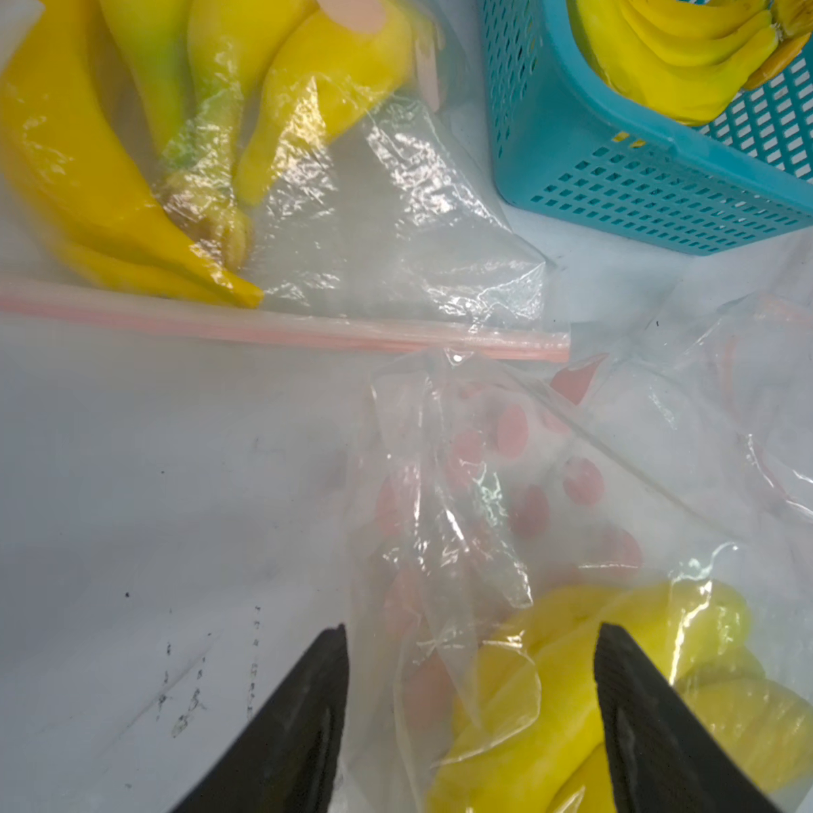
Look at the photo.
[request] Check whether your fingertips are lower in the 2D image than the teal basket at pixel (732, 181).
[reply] Yes.
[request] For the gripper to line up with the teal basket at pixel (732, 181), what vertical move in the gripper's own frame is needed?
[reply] Moving 7.5 cm up aligns it.
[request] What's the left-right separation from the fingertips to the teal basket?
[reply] 12.1 cm right, approximately.
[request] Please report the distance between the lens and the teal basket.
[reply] Somewhere near 21.5 cm.
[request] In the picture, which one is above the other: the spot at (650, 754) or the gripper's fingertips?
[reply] In the picture, the gripper's fingertips are above the spot at (650, 754).
